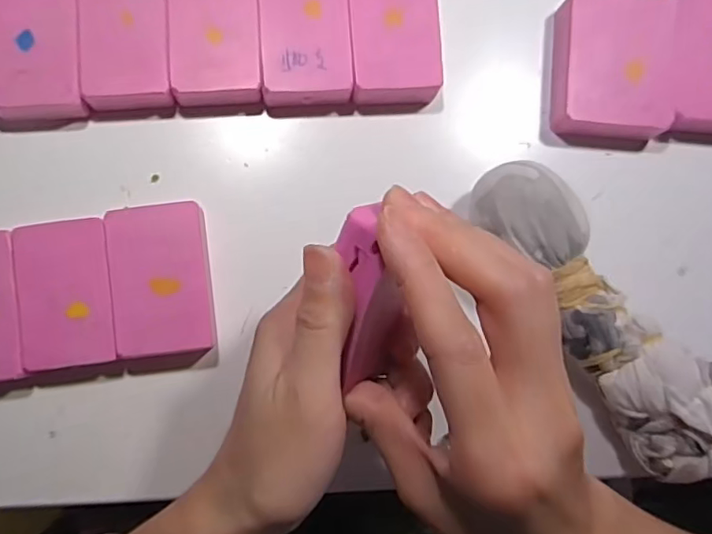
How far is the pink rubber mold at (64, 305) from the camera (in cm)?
27.6
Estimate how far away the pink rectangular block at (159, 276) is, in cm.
27.7
